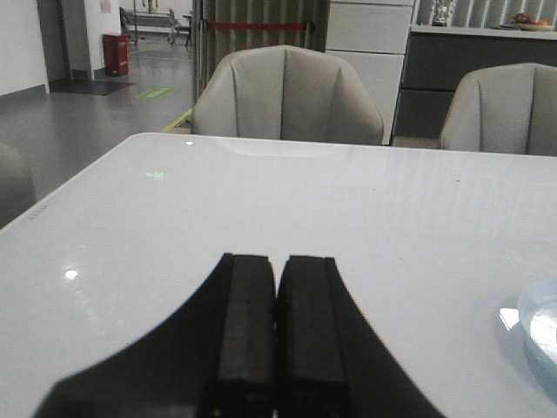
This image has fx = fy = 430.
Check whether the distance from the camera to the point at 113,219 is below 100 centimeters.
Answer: yes
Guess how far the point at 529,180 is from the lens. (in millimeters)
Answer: 743 millimeters
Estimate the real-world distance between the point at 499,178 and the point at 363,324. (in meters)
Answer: 0.748 meters
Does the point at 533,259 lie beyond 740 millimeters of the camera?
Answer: no
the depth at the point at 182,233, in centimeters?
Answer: 51.9 centimeters
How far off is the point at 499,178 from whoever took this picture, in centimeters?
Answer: 74.0 centimeters
